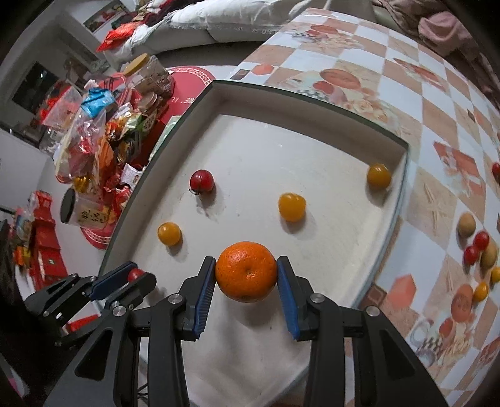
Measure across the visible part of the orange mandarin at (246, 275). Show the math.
True span ≈ 3.6 cm
Edge pixels: (246, 241), (246, 302)
Apparent span = 302 − 241 = 61 px
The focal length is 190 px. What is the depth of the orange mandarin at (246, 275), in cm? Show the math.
Distance from the camera = focal length × true span / apparent span = 190 × 3.6 / 61 = 11.2 cm
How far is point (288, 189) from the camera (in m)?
0.158
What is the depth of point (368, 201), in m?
0.138
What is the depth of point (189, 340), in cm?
6.5
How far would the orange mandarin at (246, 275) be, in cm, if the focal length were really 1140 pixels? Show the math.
Distance from the camera = focal length × true span / apparent span = 1140 × 3.6 / 61 = 67.3 cm
